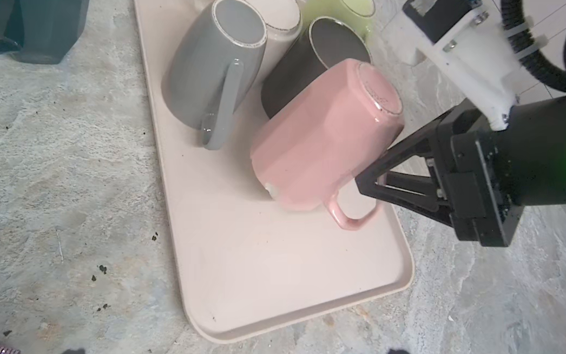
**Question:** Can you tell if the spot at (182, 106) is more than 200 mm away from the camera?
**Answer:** Yes

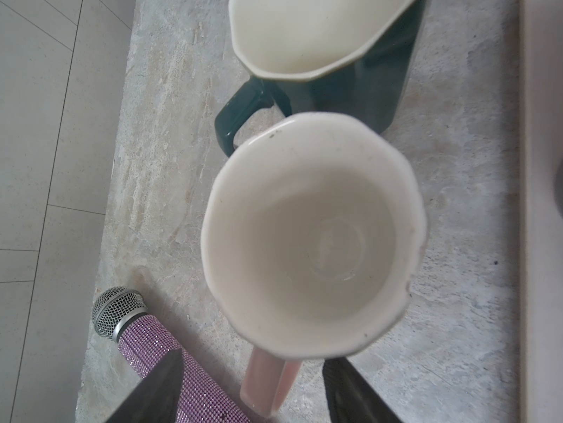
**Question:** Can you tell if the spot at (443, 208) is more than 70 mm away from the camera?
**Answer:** Yes

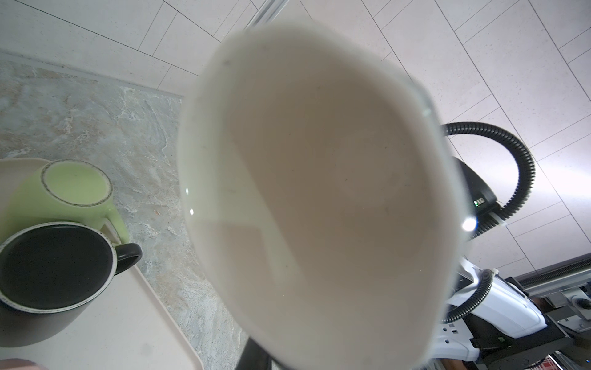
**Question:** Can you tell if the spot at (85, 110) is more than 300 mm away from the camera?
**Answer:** Yes

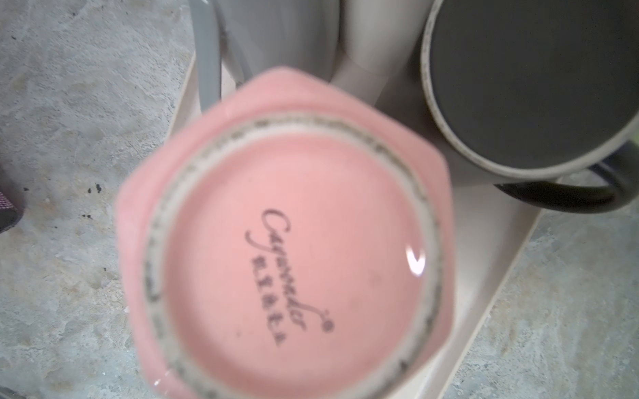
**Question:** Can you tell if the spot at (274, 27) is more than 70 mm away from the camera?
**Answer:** Yes

